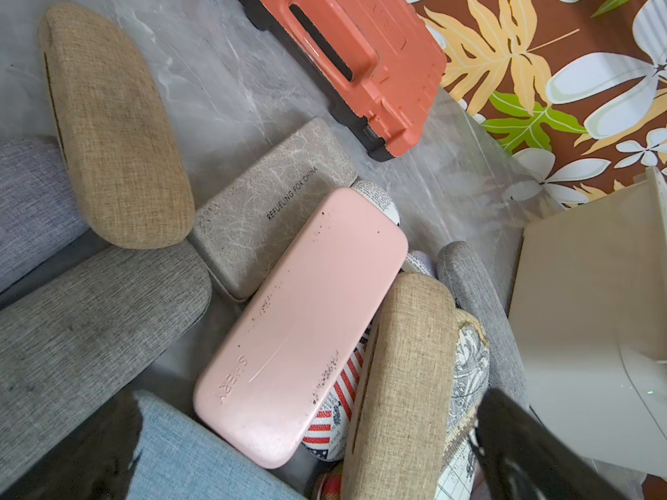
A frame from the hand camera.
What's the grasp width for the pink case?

7.0 centimetres

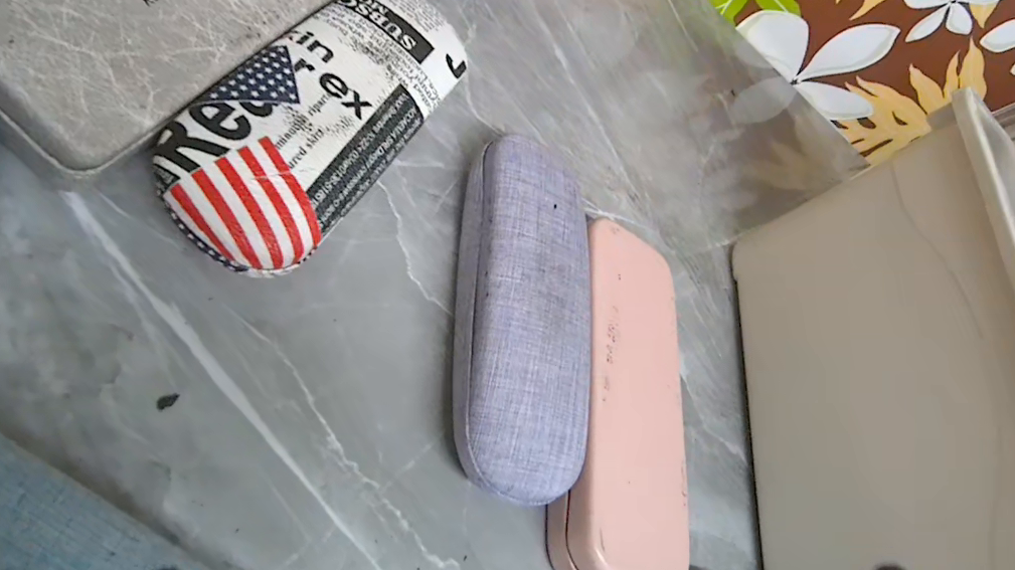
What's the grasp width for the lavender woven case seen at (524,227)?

6.1 centimetres

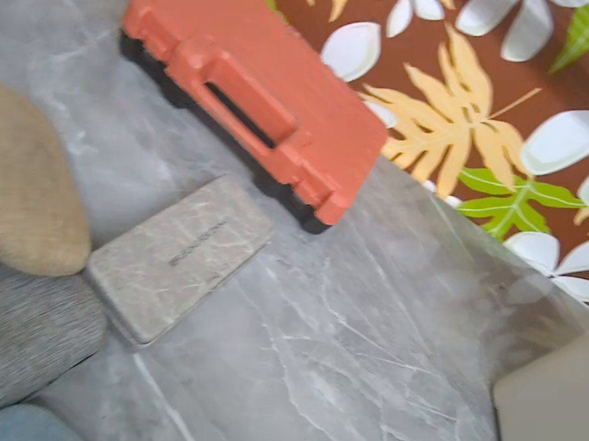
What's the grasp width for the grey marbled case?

6.6 centimetres

